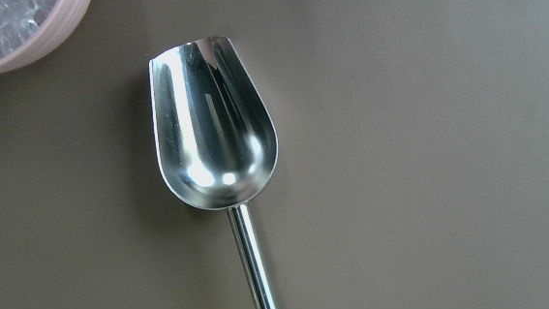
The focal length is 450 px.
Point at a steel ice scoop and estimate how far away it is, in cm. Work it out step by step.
Location: (212, 123)
Opposite edges: (167, 187), (272, 173)
Size in the image = sqrt((272 - 167)^2 + (187 - 173)^2) = 106 px
True size ≈ 8.4 cm
Depth = focal length * true size / size in the image = 450 * 8.4 / 106 = 35.7 cm
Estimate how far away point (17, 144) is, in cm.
39.4
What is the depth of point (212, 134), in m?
0.374
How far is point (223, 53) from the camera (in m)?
0.369
